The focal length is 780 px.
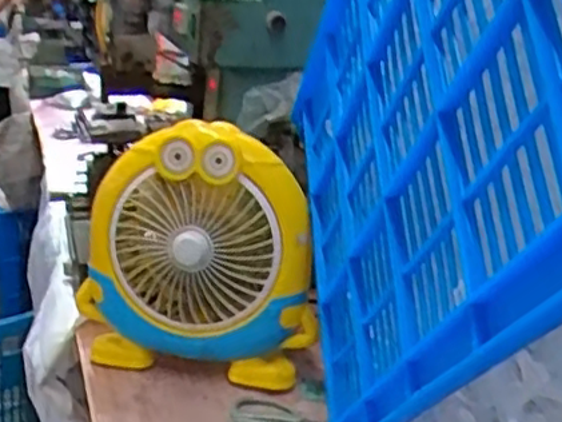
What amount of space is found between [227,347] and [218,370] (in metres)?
0.033

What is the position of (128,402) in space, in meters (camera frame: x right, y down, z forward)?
(-0.159, 0.200, 0.810)

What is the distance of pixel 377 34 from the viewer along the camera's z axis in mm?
572

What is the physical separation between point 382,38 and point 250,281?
358 millimetres

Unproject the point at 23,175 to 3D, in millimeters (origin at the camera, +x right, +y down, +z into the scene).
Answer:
(-676, -93, 2038)

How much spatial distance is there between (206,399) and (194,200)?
0.216m

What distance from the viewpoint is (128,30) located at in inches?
42.88

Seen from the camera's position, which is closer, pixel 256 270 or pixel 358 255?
pixel 358 255

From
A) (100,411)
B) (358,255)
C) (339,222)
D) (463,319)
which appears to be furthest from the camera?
(100,411)

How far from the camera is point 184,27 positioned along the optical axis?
39.19 inches

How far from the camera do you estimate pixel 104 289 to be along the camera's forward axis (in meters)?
0.869

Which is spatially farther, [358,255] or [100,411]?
[100,411]

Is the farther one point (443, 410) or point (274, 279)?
point (274, 279)

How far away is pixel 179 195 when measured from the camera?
870 mm

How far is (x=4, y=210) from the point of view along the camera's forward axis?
2258 mm

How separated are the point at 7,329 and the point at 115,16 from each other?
832 mm

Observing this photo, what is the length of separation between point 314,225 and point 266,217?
0.077 m

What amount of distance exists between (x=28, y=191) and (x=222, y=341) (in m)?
1.389

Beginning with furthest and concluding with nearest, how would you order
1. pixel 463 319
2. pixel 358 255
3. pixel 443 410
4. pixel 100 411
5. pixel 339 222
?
pixel 100 411 > pixel 339 222 > pixel 358 255 > pixel 443 410 > pixel 463 319

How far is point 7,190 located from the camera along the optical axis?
84.00 inches

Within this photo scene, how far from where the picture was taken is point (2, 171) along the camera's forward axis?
82.66 inches

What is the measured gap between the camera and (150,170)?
830 millimetres

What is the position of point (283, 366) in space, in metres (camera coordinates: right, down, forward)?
(0.003, 0.173, 0.865)
